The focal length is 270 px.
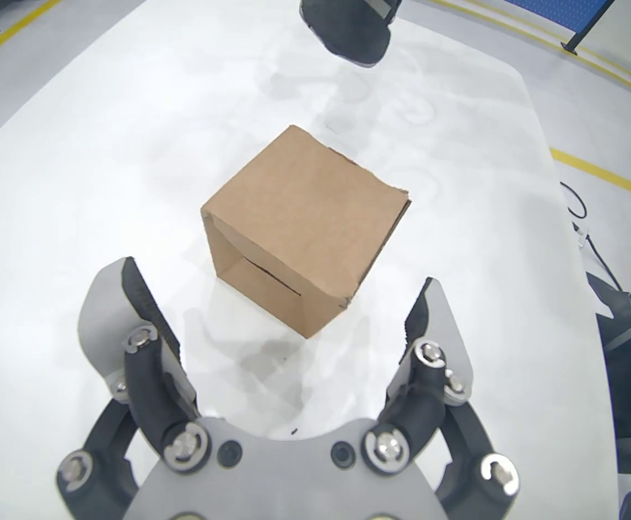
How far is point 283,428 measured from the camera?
154 mm

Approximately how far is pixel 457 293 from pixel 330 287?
163 millimetres

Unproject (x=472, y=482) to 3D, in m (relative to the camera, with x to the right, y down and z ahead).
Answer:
(0.039, 0.055, 0.063)

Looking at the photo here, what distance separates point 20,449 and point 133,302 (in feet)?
0.47

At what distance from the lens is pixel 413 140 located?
31.4cm

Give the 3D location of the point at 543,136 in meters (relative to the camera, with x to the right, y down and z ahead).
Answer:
(0.336, -0.182, 0.400)

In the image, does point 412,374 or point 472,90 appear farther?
point 472,90

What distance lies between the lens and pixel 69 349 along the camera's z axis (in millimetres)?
141

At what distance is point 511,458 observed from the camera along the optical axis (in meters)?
0.18

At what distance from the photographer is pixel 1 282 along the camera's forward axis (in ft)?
0.48

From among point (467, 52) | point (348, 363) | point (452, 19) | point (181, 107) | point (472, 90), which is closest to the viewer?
point (348, 363)

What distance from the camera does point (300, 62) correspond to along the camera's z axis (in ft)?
1.08

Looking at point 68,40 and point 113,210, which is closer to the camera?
point 113,210

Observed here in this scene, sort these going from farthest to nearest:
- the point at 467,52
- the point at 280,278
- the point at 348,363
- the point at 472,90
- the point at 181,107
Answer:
the point at 467,52
the point at 472,90
the point at 181,107
the point at 348,363
the point at 280,278

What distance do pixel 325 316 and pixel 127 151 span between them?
225mm

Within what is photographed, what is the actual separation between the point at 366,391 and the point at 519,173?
0.33 meters

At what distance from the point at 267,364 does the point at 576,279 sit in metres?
0.33

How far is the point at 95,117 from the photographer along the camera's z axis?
223 mm

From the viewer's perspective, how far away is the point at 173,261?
0.18m

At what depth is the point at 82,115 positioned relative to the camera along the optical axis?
22.0 cm

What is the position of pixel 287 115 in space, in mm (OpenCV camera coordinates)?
(-30, -154, 281)

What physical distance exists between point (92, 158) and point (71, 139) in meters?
0.03

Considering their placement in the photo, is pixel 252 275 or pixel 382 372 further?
pixel 382 372
